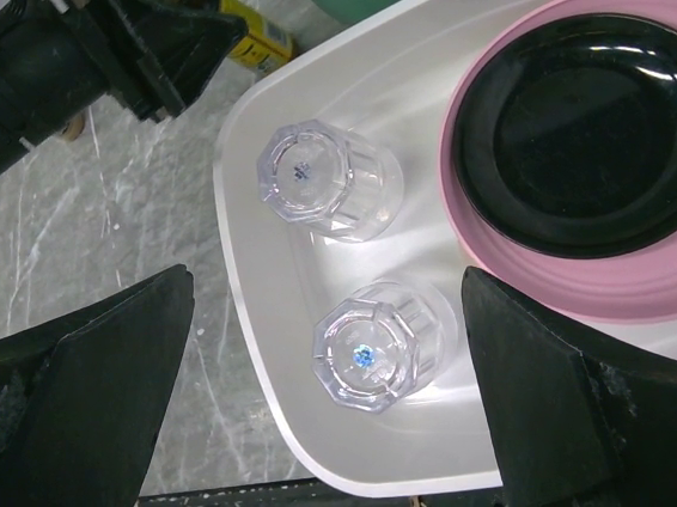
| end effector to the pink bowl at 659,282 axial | 6.5cm |
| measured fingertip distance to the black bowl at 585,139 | 21.8cm |
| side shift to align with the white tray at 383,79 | right by 3.2cm |
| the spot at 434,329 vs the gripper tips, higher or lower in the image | lower |
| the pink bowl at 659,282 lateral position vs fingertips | right by 18.9cm |
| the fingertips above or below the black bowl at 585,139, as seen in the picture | below |
